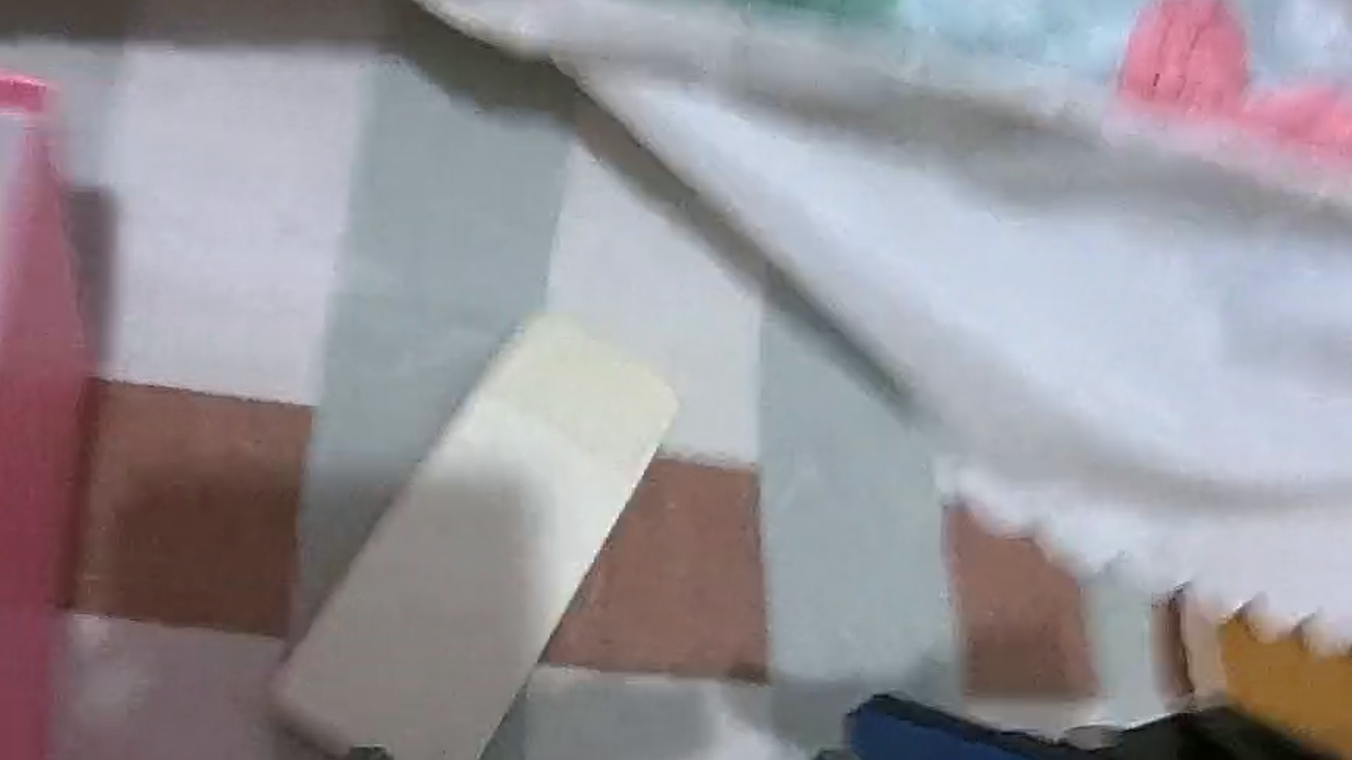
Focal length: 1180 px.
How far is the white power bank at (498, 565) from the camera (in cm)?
29.8
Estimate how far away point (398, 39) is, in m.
0.299
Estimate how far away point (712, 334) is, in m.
0.349
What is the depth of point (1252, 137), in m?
0.281
